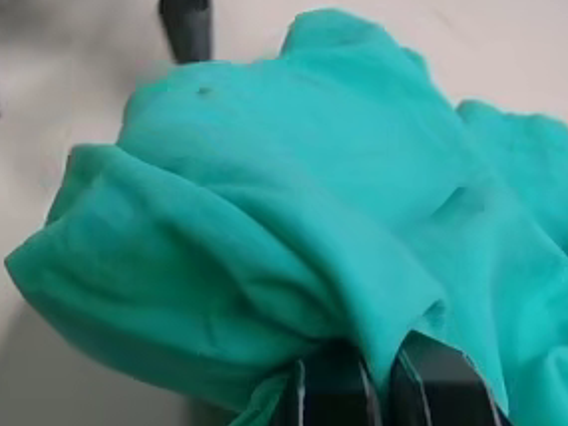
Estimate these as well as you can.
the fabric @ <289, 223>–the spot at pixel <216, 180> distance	0.7 in.
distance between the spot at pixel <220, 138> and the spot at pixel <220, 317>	1.2 in.
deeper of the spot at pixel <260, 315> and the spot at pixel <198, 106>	The spot at pixel <198, 106>.
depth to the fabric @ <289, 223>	3.7 in.
